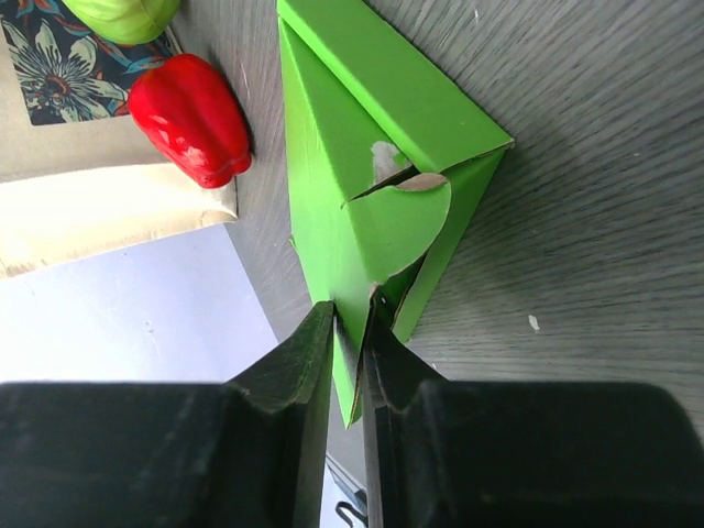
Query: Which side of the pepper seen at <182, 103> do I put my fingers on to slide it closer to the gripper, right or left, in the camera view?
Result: left
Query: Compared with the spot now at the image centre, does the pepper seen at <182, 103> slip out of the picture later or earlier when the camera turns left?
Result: later
